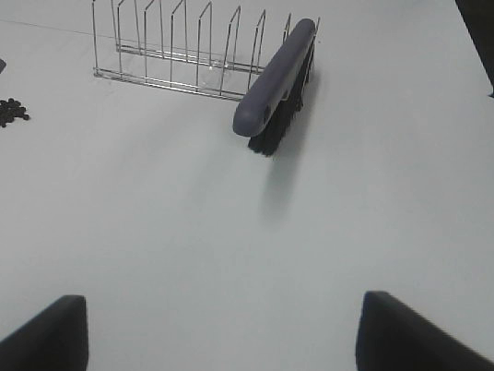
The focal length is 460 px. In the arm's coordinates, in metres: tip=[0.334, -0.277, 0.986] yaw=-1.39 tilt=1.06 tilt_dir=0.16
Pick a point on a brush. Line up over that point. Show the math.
Brush: at (276, 89)
Going straight down, the gripper lands: below the image
Gap right in the image ~ 0.068 m
Gap up in the image ~ 0.314 m
Image right, in the arm's axes = (cos(yaw), sin(yaw)) = (cos(-1.39), sin(-1.39)) = (0.180, -0.984)
Image up, in the arm's axes = (-sin(yaw), cos(yaw)) = (0.984, 0.180)
Move = gap right * image right + gap up * image up = 0.068 * (0.180, -0.984) + 0.314 * (0.984, 0.180) = (0.321, -0.010) m
New position = tip + move = (0.334, -0.277) + (0.321, -0.010) = (0.655, -0.287) m
Length of the move = sqrt(0.321**2 + (-0.010)**2) = 0.321 m
Lined up to begin with (within 0.02 m)? 0.321 >= 0.02, so no
